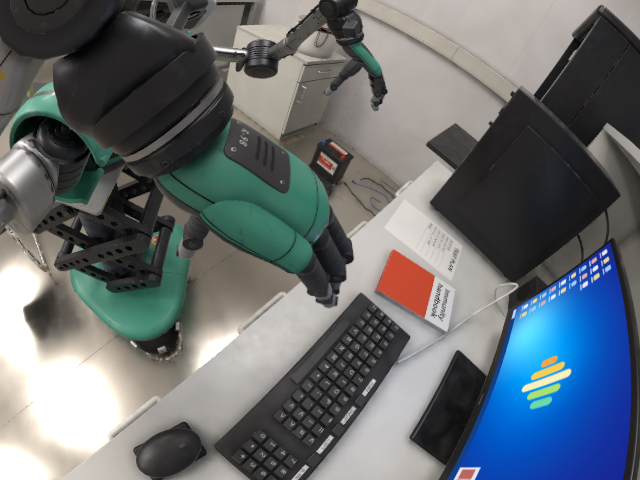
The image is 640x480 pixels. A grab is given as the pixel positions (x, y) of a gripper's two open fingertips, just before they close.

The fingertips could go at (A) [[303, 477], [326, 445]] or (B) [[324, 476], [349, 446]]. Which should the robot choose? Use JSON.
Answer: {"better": "A", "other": "misses"}

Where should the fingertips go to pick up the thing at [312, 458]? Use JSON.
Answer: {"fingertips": [[303, 467], [322, 451]]}

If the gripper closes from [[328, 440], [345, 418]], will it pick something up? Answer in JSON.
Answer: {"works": true}

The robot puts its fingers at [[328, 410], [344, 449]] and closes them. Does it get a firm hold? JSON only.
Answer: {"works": false, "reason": "blocked"}

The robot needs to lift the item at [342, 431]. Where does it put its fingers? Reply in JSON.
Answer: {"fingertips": [[333, 442], [341, 417]]}

